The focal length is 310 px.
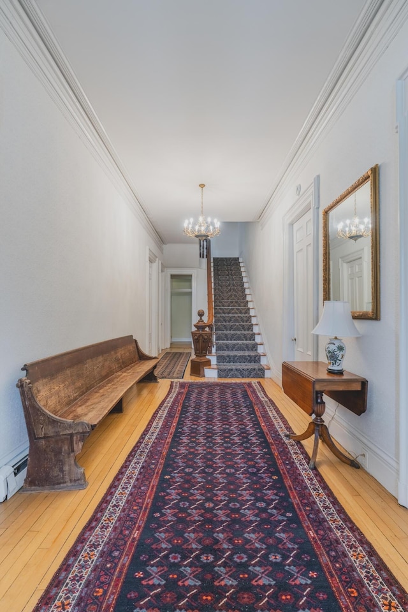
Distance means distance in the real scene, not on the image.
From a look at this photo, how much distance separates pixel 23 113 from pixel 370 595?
10.1 ft

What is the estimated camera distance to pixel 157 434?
280 centimetres

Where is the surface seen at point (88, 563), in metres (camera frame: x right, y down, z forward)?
(-0.50, 1.11, 1.33)

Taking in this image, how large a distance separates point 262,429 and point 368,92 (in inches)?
111

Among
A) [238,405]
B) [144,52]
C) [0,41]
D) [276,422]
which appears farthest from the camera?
[238,405]

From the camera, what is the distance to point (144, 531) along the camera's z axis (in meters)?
1.54

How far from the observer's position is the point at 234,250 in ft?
34.5

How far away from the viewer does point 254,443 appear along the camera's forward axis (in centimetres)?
262

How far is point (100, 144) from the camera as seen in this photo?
326 cm

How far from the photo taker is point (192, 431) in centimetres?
288

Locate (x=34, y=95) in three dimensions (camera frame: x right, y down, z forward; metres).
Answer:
(-1.17, -1.44, 2.13)

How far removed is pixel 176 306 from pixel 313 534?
9.77m

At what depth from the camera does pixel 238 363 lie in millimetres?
5465

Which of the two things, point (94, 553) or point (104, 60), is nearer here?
point (94, 553)

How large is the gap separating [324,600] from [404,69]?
2594 mm

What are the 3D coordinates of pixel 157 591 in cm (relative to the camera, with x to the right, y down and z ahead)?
(-18, 110, 120)

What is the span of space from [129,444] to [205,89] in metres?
3.02

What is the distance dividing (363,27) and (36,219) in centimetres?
249

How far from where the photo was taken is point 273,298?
515cm

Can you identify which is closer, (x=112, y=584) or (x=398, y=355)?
(x=112, y=584)

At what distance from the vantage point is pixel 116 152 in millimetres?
3537

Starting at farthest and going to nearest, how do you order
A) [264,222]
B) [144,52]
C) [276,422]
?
[264,222]
[276,422]
[144,52]

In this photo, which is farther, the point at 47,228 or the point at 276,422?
the point at 276,422
